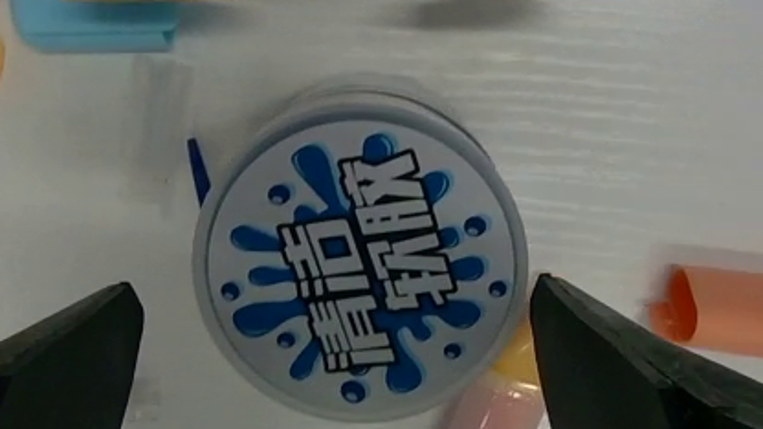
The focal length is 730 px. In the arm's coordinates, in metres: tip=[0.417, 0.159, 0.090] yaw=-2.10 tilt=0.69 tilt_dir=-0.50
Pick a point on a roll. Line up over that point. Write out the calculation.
Roll: pixel (360, 252)
Spot straight below the gripper: (334, 298)
Gap right in the image ≈ 0.006 m
Gap up in the image ≈ 0.012 m
Image right, in the arm's axes = (cos(yaw), sin(yaw)) = (cos(-2.10), sin(-2.10)) = (-0.505, -0.863)
Image up, in the arm's axes = (-sin(yaw), cos(yaw)) = (0.863, -0.505)
Move = gap right · image right + gap up · image up = 0.006 · (-0.505, -0.863) + 0.012 · (0.863, -0.505) = (0.007, -0.011) m
Goal = tip + move = (0.417, 0.159) + (0.007, -0.011) = (0.424, 0.148) m
Length of the move = √(0.007² + (-0.011)²) = 0.013 m
Lined up before the move (within 0.02 m)? 0.013 < 0.02, so yes
